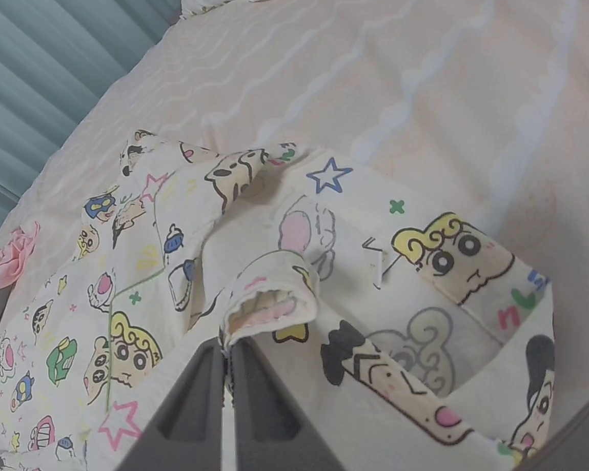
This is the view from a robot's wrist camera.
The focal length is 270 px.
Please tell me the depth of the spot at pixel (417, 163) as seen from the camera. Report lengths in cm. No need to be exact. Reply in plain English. I'd estimate 14 cm.
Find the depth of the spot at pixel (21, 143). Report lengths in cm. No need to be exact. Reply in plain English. That's 82 cm.
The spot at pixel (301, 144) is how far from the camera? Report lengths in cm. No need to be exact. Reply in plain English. 18 cm or so.
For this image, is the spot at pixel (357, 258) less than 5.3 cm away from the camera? no
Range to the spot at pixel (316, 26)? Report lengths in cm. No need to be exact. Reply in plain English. 25 cm or so.
